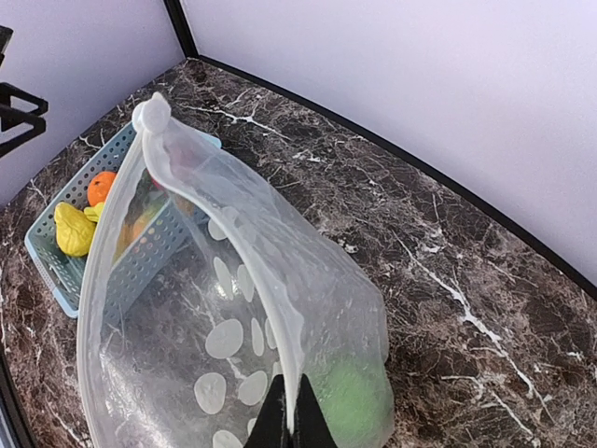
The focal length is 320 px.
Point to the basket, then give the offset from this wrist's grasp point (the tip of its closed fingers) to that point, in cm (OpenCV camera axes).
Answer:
[56,274], offset (-33.0, 1.9, 27.1)

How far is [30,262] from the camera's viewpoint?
0.46 m

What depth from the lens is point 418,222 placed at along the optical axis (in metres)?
0.40

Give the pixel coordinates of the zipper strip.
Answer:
(270,299)

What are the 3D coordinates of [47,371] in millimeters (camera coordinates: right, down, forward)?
(-363, 220, 347)

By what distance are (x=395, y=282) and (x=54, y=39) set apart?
0.81 metres

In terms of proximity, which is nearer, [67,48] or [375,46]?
[375,46]

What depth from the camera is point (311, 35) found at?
454 mm

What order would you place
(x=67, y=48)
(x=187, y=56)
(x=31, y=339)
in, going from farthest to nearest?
1. (x=187, y=56)
2. (x=67, y=48)
3. (x=31, y=339)

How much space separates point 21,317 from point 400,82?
71.1 centimetres

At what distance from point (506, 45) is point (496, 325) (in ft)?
1.05

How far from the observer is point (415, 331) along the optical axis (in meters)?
0.33

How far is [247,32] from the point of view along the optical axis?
55.7cm

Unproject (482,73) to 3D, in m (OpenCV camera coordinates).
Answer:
(0.224, -0.176, 0.296)

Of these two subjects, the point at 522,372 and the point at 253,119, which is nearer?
the point at 522,372

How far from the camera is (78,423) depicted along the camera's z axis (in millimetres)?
307

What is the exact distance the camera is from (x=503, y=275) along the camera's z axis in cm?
34.5

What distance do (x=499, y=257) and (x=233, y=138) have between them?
17.82 inches

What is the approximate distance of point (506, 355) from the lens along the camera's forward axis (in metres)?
0.30
